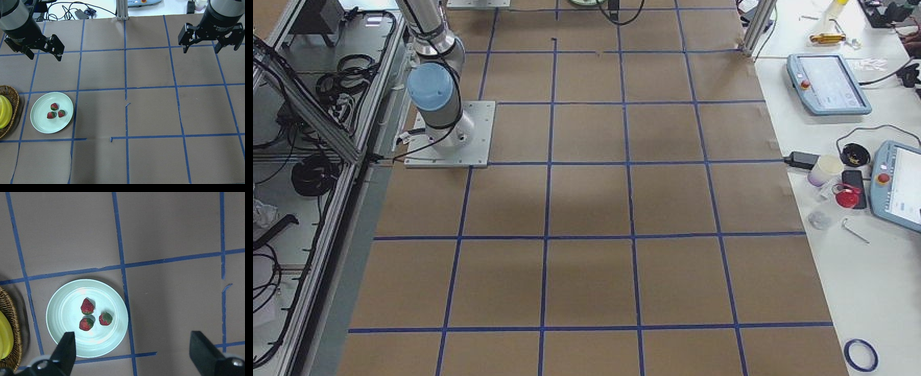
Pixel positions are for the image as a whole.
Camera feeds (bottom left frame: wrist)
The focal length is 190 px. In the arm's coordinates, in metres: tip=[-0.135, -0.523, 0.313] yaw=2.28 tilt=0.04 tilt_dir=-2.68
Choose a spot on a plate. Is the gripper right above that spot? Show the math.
Plate: at (62, 310)
Where the gripper would land: (124, 284)
Offset right in the image ≈ -0.155 m
Offset up in the image ≈ -0.066 m
Image right, in the arm's axes = (cos(yaw), sin(yaw)) = (cos(2.28), sin(2.28)) = (-0.651, 0.759)
Image up, in the arm's axes = (-sin(yaw), cos(yaw)) = (-0.759, -0.651)
Move = offset right × image right + offset up × image up = -0.155 × (-0.651, 0.759) + (-0.066) × (-0.759, -0.651) = (0.151, -0.075) m
Goal = tip + move = (-0.135, -0.523) + (0.151, -0.075) = (0.016, -0.598) m
Distance to move = √(0.151² + (-0.075)²) = 0.169 m
Lined up (within 0.02 m)? 0.169 ≥ 0.02, so no
